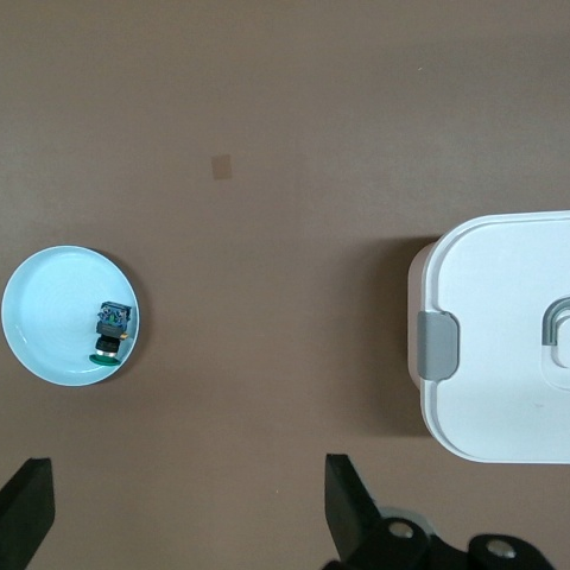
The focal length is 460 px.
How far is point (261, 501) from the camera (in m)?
0.620
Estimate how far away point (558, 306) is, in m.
0.420
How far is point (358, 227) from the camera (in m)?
0.574
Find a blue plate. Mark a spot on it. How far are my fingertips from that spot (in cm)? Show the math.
Where the fingertips would meet: at (192, 464), depth ≈ 16.4 cm
Blue plate: at (55, 293), depth ≈ 61.4 cm
Forward = object depth − fingertip depth = 61.4 − 16.4 = 45.0 cm
Right of the fingertips ≈ -21.1 cm
Down from the fingertips ≈ -5.7 cm
Total distance = √(forward² + right² + down²) = √(45.0² + (-21.1)² + (-5.7)²) = 50.0 cm
